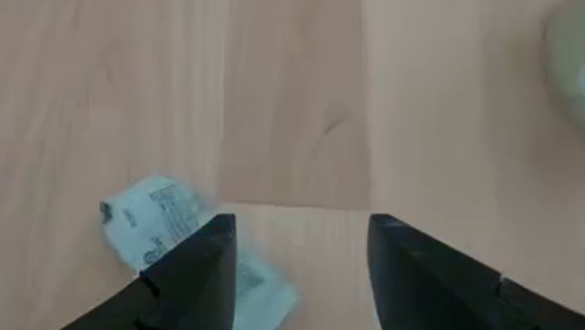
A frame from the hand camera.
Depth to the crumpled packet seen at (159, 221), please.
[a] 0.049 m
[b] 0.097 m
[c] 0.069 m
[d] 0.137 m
[d]
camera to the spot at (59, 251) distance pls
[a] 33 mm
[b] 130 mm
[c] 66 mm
[b]
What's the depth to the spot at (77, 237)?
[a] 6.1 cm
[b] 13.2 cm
[b]
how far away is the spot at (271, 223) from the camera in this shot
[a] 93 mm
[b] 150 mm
[b]
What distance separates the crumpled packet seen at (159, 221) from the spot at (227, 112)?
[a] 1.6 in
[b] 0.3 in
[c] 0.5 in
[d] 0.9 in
[a]
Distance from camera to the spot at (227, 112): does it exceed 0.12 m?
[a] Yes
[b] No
[a]
